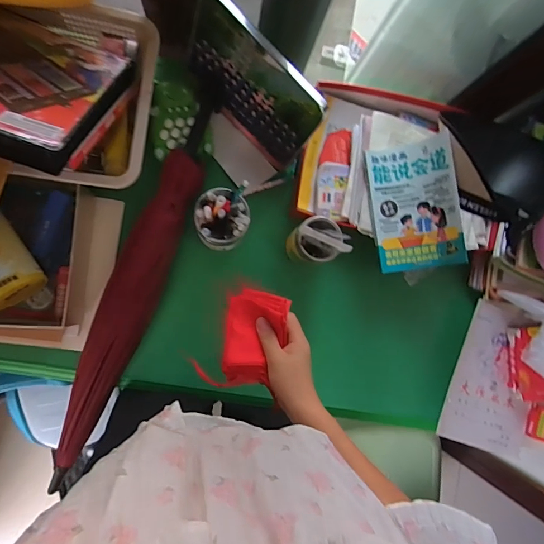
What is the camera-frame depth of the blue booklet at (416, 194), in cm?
60.3
